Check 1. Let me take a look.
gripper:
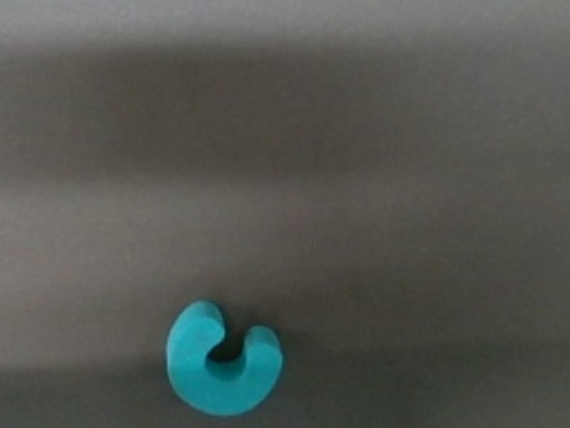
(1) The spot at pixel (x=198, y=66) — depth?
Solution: About 16.9 centimetres
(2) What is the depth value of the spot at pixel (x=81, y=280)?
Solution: About 18.0 centimetres
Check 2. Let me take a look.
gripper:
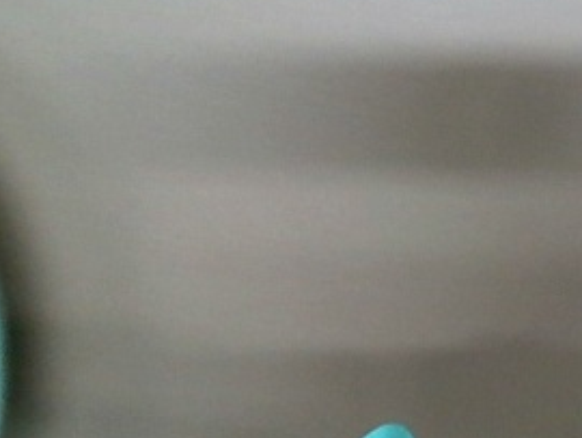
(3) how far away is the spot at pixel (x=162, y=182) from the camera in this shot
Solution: About 23.7 centimetres
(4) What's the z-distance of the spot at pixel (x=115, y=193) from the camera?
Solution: About 24.0 centimetres
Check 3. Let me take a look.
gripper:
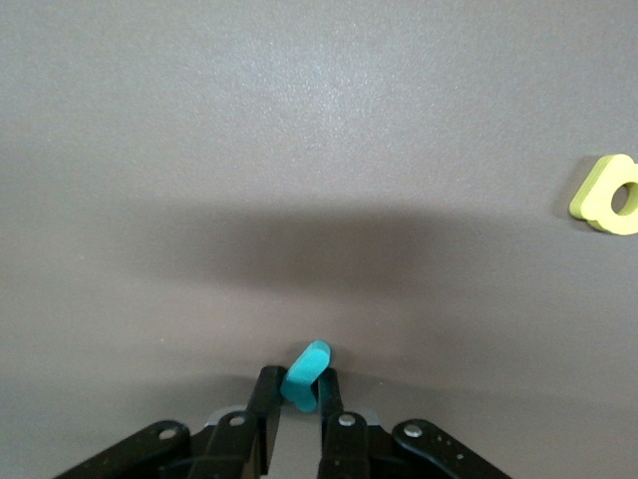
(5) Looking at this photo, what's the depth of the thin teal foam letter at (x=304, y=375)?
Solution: About 14.8 centimetres
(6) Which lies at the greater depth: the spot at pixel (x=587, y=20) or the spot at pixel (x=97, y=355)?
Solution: The spot at pixel (x=97, y=355)
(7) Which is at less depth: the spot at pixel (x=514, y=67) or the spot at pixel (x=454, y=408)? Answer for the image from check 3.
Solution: The spot at pixel (x=514, y=67)
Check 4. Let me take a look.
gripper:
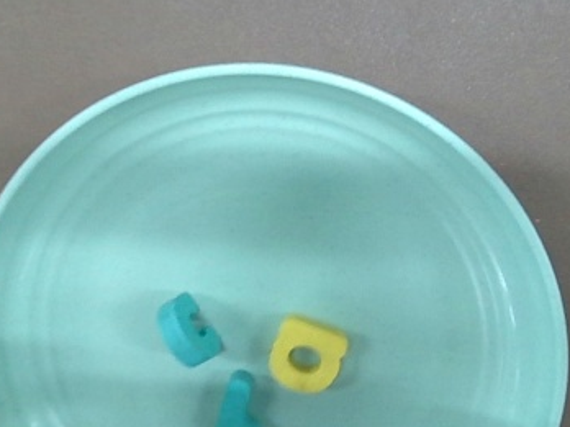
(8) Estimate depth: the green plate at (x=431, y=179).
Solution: About 19.9 centimetres
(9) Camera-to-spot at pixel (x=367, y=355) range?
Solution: About 22.1 centimetres
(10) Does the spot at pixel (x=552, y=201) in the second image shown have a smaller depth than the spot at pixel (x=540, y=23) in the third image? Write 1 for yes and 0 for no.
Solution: 0
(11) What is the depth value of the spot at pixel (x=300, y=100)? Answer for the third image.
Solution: About 13.5 centimetres
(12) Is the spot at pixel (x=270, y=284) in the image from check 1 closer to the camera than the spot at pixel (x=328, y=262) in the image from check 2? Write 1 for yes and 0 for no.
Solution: 1
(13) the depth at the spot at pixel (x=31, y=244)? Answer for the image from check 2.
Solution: About 25.0 centimetres
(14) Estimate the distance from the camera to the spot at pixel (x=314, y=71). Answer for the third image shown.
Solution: About 13.3 centimetres
